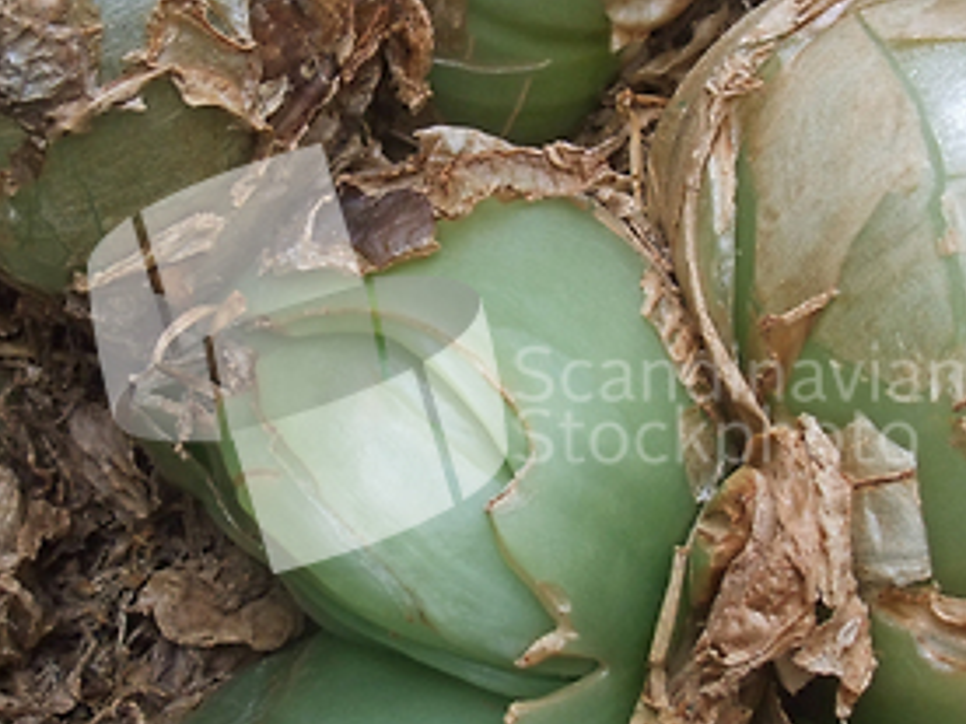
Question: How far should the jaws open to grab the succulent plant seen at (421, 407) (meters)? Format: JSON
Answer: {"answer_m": 0.081}

